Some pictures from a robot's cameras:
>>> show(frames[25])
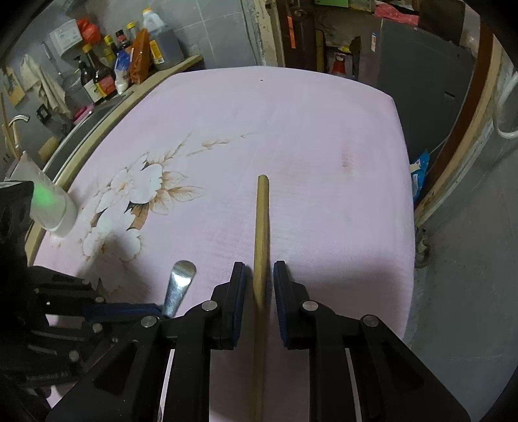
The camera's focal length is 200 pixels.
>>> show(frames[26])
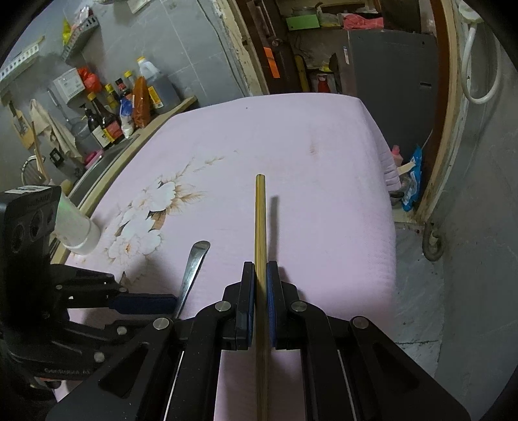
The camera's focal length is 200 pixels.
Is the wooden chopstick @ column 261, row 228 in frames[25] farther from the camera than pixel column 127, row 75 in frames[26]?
No.
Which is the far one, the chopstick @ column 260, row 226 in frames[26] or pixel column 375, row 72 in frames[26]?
Pixel column 375, row 72 in frames[26].
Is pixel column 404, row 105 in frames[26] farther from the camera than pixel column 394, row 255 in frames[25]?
Yes.
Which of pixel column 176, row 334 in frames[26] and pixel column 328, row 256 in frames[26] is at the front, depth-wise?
Pixel column 176, row 334 in frames[26].
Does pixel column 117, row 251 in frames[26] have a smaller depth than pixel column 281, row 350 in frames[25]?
No.
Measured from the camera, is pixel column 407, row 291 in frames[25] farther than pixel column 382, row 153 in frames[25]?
No.
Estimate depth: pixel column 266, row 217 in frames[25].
14.3 cm.
